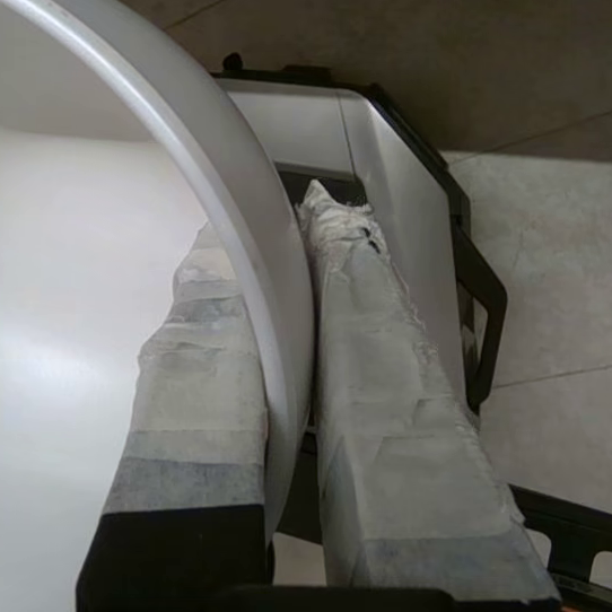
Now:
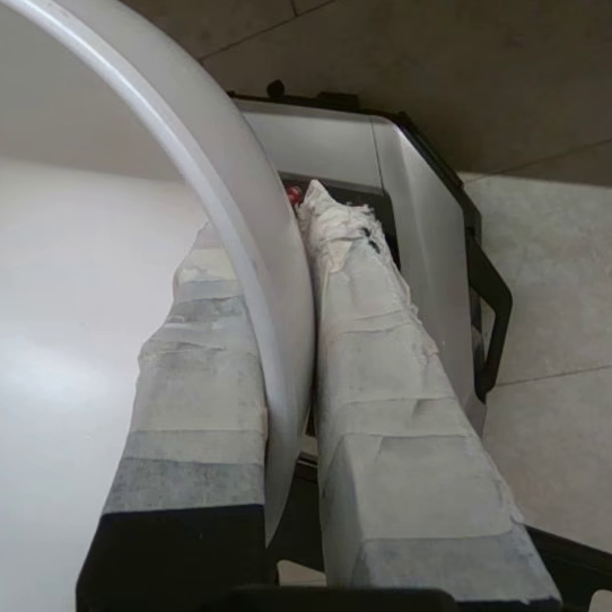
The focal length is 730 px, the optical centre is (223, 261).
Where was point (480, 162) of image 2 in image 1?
[468, 139]
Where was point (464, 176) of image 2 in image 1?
[450, 156]
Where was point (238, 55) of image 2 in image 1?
[196, 28]
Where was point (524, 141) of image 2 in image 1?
[518, 114]
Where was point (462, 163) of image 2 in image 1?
[447, 140]
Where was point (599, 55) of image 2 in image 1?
[601, 13]
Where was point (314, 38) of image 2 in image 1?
[279, 5]
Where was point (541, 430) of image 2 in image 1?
[544, 436]
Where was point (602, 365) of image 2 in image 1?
[611, 363]
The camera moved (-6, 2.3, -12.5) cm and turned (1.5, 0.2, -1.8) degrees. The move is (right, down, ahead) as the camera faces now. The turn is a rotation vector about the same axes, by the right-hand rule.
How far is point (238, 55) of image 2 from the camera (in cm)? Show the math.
In image 1: (196, 28)
Lens distortion: small
With the camera's turn undone = (196, 28) rotated by (-1.5, -0.2, 1.8) degrees = (201, 48)
Parallax in x = 201 - 238 = -37 px
Pixels from centre = 201 - 223 = -22 px
Depth = (focal length × move right - pixels from centre × move ahead) / parallax = (730 × (-6) - (-22) × (-12.5)) / (-37) = (-4380 - 275) / (-37) = -4655 / (-37) = 125.8 cm
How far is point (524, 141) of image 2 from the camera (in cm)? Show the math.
In image 1: (518, 114)
Lens distortion: small
With the camera's turn undone = (518, 114) rotated by (-1.5, -0.2, 1.8) degrees = (518, 143)
Parallax in x = 518 - 524 = -6 px, too small to triangulate
Estimated depth ≈ 109.3 cm
